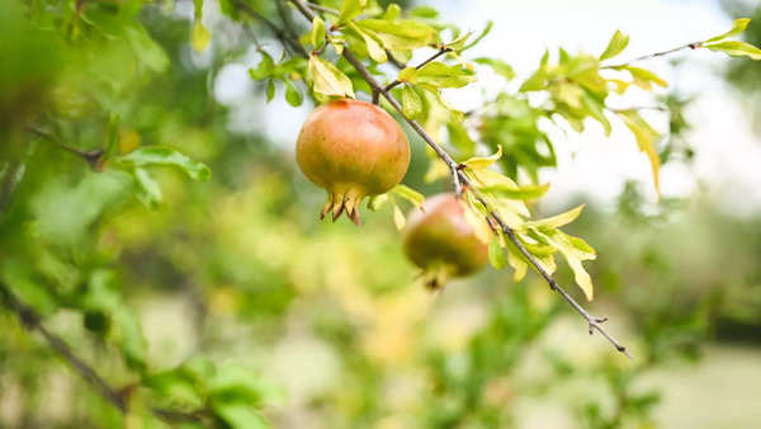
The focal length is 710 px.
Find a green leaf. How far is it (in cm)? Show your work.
Location: (165, 160)
Edges: (116, 158), (211, 170)
Size in pixels = sqrt((211 - 116)^2 + (170 - 158)^2) = 96 px
Physical size ≈ 6.7 cm
Depth = focal length * physical size / size in pixels = 710 * 6.7 / 96 = 49.6 cm
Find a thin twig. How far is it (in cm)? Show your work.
Location: (656, 55)
Edges: (600, 67), (702, 42)
Size in pixels = sqrt((702 - 600)^2 + (67 - 42)^2) = 105 px
Physical size ≈ 6.8 cm
Depth = focal length * physical size / size in pixels = 710 * 6.8 / 105 = 46.0 cm
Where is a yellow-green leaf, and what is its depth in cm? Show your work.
Location: (644, 141)
Edges: (630, 111), (660, 193)
Size in pixels = sqrt((660 - 630)^2 + (193 - 111)^2) = 87 px
Physical size ≈ 6.2 cm
Depth = focal length * physical size / size in pixels = 710 * 6.2 / 87 = 50.6 cm
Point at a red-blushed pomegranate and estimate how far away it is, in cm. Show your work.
Location: (351, 154)
Edges: (343, 99), (359, 222)
Size in pixels = sqrt((359 - 343)^2 + (222 - 99)^2) = 124 px
Physical size ≈ 7.4 cm
Depth = focal length * physical size / size in pixels = 710 * 7.4 / 124 = 42.4 cm
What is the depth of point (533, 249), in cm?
42.2
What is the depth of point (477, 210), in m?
0.41
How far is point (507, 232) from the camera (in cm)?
40.9
